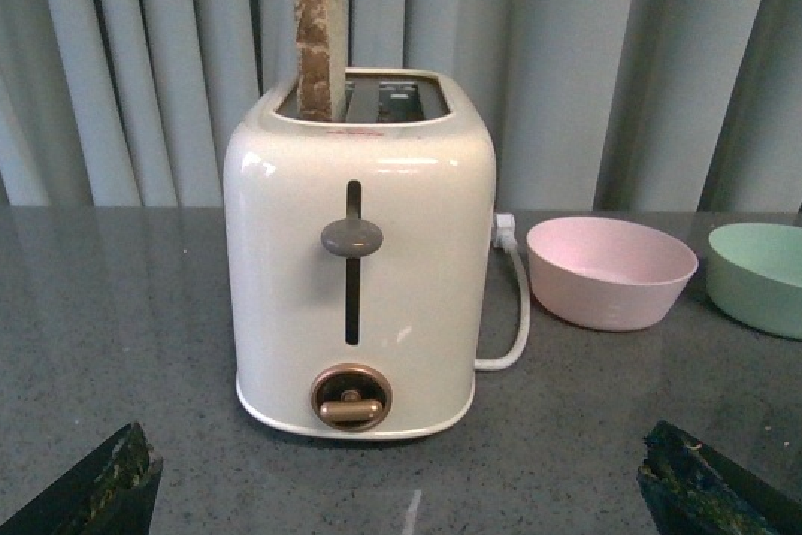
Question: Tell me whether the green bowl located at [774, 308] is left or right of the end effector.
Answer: right

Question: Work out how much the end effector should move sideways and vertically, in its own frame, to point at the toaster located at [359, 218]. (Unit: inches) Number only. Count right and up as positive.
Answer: [0.1, -0.8]

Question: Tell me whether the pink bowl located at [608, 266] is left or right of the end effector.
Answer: right

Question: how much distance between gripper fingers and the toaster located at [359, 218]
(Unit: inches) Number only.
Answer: 5.9

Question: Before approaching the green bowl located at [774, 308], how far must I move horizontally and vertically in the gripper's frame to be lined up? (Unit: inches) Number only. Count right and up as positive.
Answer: [11.3, -5.1]

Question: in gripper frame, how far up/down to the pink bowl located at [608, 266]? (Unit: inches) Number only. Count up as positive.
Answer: -5.7

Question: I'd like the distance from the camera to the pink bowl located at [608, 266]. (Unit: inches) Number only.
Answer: 19.0

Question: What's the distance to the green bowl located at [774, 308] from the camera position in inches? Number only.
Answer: 15.6

